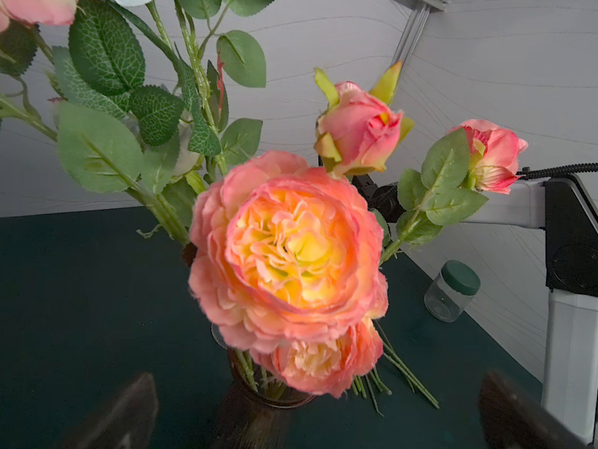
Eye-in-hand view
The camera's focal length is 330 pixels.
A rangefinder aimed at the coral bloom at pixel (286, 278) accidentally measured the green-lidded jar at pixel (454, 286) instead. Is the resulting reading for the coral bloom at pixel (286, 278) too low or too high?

too high

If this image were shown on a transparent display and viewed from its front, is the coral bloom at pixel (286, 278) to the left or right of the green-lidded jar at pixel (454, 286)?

left

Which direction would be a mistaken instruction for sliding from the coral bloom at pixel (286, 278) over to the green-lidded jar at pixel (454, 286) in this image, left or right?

left

